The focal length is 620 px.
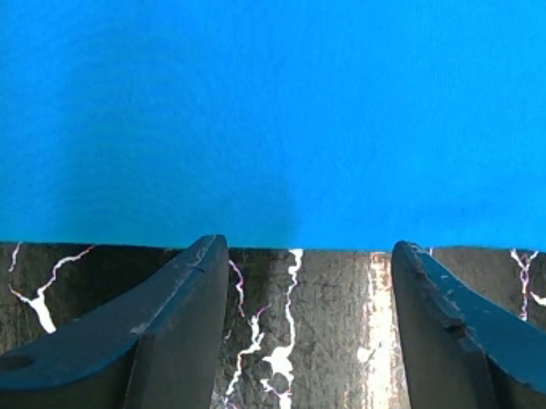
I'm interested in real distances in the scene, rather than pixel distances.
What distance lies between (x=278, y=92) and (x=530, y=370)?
144mm

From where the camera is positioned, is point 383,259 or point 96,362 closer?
point 96,362

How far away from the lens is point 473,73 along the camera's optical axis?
23.0 cm

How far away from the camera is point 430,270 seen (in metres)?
0.121

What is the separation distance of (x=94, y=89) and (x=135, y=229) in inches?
1.67

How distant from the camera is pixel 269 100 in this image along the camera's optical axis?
201mm

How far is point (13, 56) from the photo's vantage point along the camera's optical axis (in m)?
0.175

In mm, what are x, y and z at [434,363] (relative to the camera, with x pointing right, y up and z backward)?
(28, -27, -106)

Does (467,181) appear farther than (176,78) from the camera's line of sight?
Yes

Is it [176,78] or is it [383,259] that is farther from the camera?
[383,259]

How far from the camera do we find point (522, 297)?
0.240 meters

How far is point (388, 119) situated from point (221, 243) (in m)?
0.095

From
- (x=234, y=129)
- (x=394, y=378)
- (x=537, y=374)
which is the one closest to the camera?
(x=537, y=374)

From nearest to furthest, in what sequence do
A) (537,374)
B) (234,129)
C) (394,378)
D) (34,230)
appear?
(537,374) < (34,230) < (234,129) < (394,378)

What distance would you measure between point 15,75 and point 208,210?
67 millimetres

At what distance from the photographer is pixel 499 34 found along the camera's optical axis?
0.771 ft

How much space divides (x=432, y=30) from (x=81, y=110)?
0.128m

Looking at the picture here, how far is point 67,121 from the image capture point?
0.180 meters

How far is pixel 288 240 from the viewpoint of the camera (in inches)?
8.00

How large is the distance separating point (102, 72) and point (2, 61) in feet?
0.087

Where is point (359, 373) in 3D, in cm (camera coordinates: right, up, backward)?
(3.0, -5.8, -21.4)

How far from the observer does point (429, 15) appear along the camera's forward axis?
22.4 centimetres

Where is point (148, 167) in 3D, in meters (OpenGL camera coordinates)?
(-0.037, 0.011, -0.188)
